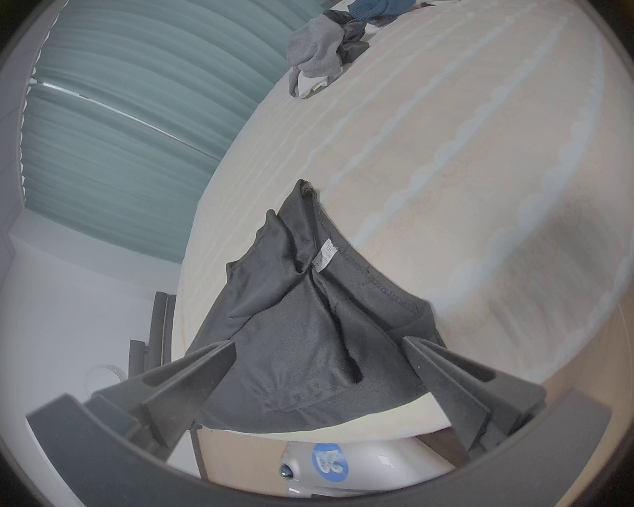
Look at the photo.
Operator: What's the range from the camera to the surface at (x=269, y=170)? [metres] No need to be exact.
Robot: Around 0.34 metres
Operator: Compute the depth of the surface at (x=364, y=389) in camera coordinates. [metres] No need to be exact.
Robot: Around 0.10 metres
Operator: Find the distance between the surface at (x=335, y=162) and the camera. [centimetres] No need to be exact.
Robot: Around 20 centimetres
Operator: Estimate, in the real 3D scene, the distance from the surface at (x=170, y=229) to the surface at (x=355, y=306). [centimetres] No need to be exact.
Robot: Around 238 centimetres
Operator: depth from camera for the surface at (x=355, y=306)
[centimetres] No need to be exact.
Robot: Around 13 centimetres
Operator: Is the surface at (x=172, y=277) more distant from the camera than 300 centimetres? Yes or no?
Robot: No
